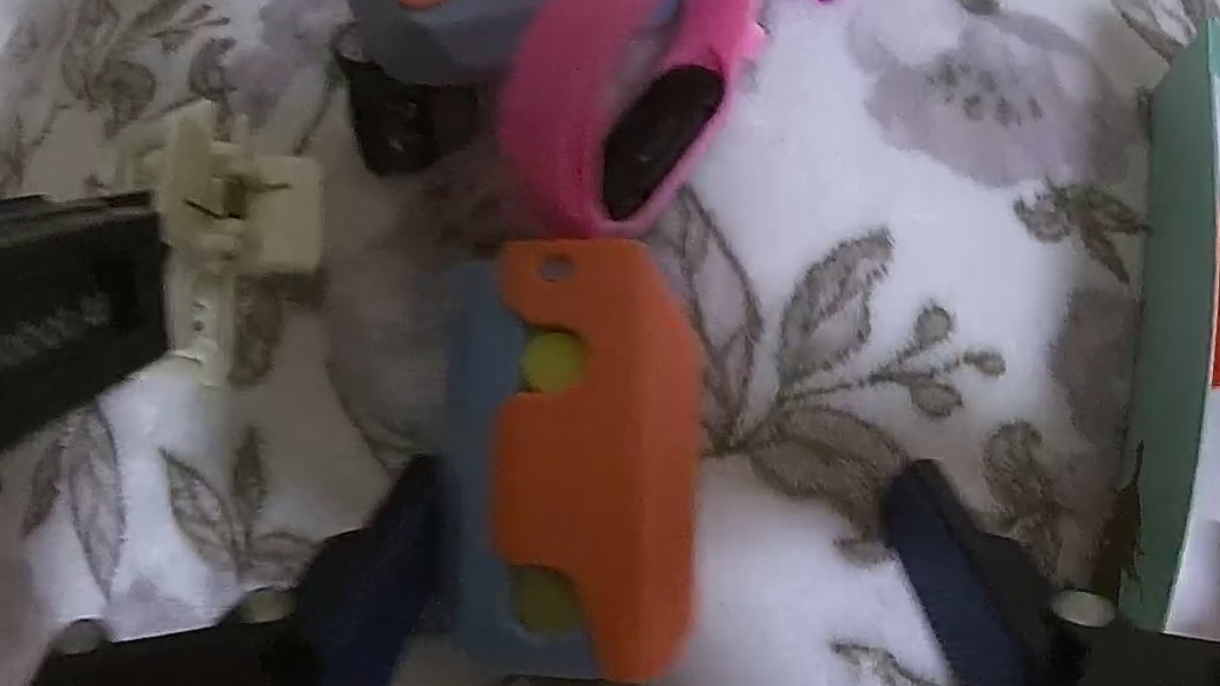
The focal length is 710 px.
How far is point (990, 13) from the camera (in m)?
0.162
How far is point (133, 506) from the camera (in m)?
0.117
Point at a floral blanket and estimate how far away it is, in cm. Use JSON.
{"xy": [904, 255], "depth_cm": 13.7}
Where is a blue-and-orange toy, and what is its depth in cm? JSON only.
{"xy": [573, 447], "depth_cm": 10.2}
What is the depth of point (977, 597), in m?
0.077
